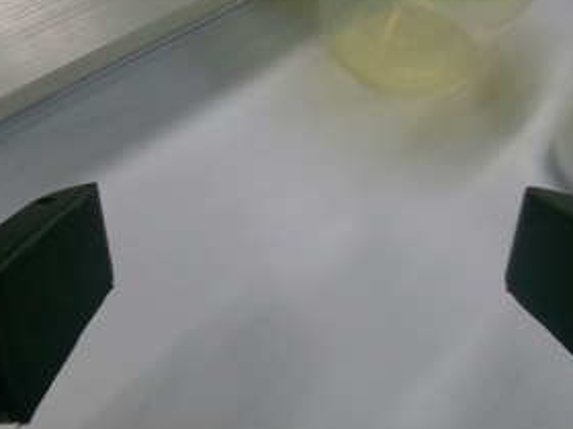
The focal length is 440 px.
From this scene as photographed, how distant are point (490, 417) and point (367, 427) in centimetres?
3.4

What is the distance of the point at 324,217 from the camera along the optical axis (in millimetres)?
154

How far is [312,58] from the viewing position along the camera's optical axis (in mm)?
198

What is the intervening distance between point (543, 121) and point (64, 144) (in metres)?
0.190

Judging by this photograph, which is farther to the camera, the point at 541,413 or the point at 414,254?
the point at 414,254

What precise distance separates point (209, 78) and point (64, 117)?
61 millimetres

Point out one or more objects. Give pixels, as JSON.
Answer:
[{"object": "tub", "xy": [426, 31]}]

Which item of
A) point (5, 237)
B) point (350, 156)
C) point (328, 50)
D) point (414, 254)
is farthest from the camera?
point (328, 50)

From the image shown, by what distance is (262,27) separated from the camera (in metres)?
0.208

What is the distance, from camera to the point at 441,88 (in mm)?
189

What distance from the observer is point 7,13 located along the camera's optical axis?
187 millimetres

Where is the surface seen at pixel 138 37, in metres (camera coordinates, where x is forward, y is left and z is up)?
(0.187, 0.063, 0.076)

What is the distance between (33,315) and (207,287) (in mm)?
76

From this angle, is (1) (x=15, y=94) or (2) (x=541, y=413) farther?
(1) (x=15, y=94)

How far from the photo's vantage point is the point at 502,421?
4.70 inches

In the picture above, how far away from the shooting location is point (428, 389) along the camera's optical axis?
12.3 cm

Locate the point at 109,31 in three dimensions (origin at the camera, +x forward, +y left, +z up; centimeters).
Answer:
(18.2, 7.4, 7.7)

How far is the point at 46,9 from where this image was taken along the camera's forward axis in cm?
18.9
